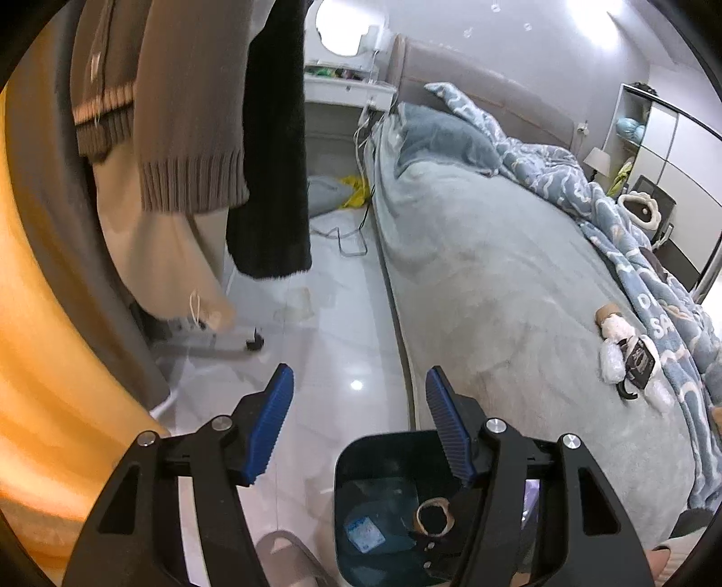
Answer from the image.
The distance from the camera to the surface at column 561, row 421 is 229 mm.
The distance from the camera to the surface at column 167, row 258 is 312 mm.
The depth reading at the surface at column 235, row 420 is 78 mm.
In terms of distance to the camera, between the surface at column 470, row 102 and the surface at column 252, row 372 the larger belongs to the surface at column 470, row 102.
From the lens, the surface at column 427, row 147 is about 876 mm away.
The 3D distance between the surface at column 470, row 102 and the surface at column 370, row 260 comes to 969 mm.
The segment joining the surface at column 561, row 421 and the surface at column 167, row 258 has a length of 536 mm.
